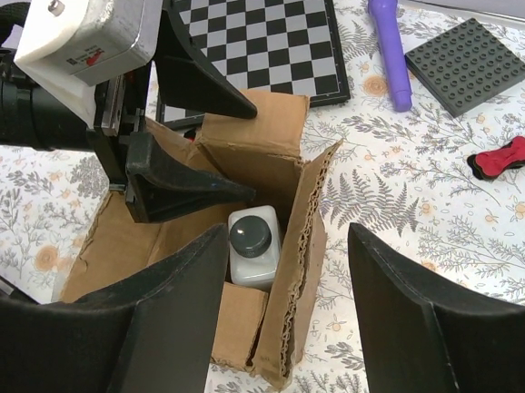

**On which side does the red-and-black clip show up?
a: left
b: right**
b

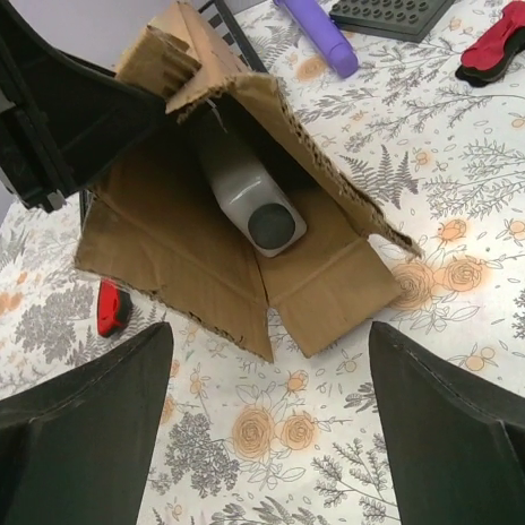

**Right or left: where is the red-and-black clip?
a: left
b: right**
b

